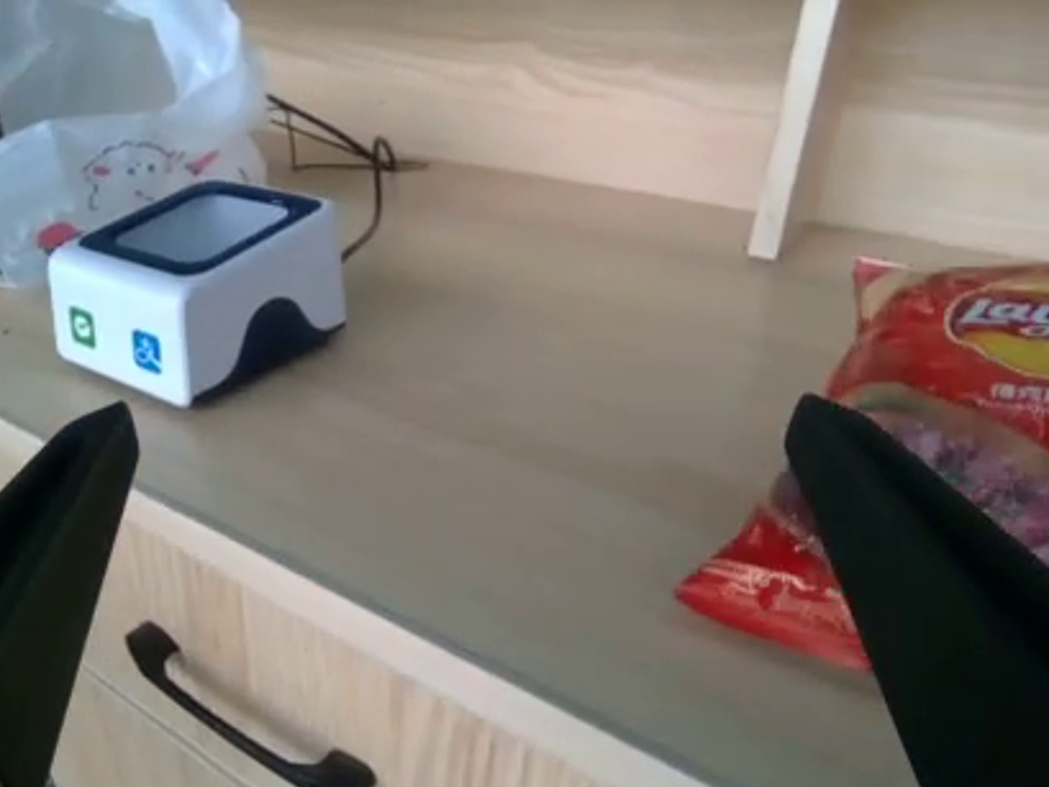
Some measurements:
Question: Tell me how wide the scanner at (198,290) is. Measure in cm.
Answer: 14.0 cm.

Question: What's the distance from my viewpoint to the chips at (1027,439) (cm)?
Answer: 22.7 cm.

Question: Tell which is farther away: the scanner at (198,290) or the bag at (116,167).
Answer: The bag.

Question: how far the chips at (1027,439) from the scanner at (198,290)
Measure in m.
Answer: 0.290 m.

